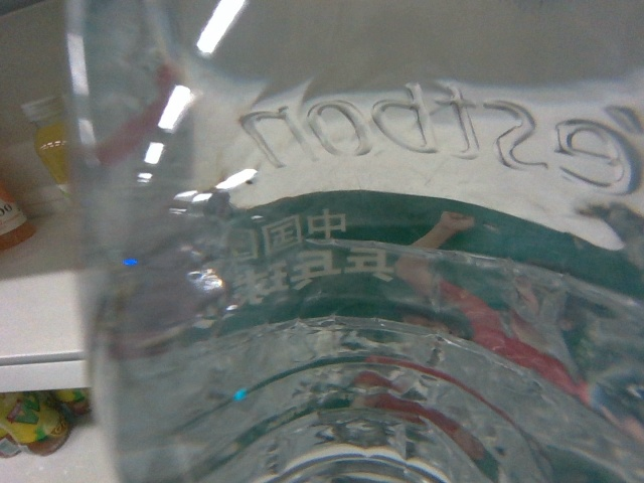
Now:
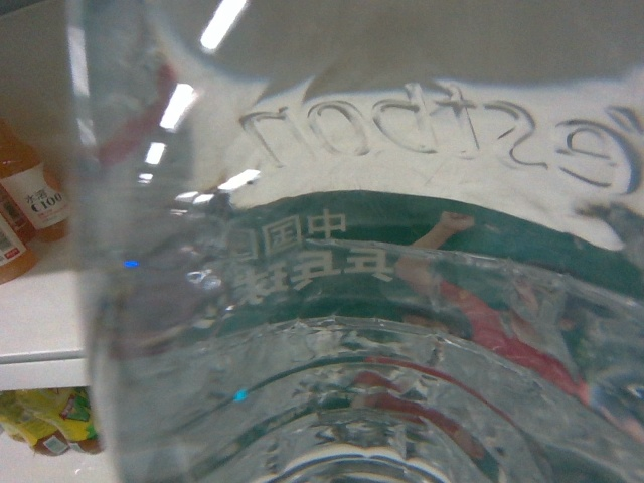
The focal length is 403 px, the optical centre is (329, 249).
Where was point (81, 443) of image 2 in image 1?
[30, 445]
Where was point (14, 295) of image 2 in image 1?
out of view
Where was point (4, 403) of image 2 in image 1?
out of view
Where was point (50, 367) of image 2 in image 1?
out of view
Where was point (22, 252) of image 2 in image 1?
out of view
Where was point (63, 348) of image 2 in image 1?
out of view
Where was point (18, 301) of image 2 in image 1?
out of view
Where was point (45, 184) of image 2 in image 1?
out of view
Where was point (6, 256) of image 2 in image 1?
out of view
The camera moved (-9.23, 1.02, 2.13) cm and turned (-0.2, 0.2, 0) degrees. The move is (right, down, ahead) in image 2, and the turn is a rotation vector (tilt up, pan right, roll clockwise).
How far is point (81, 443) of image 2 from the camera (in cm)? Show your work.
Match in image 1: (30, 445)
Lens distortion: small
With the camera's turn undone = (30, 445) rotated by (0.2, -0.2, 0) degrees = (28, 444)
Parallax in x = 28 − 81 = -53 px
Pixels from centre = 28 − 329 = -301 px
Depth = (focal length × move right − pixels from centre × move ahead) ÷ parallax = (403 × (-9.23) − (-301) × 2.13) ÷ (-53) = (-3719.69 − (-641.13)) ÷ (-53) = -3078.56 ÷ (-53) = 58.1 cm
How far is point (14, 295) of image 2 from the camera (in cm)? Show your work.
Match in image 1: out of view, so can't triangulate
Depth by eye ≈ 47.6 cm
